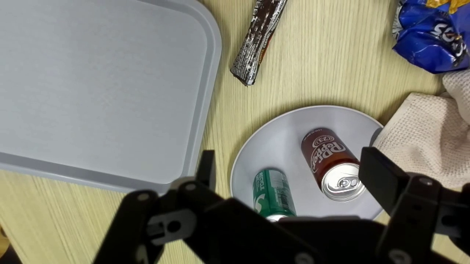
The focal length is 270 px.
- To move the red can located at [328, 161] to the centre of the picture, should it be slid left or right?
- Left
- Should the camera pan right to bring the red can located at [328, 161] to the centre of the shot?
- Yes
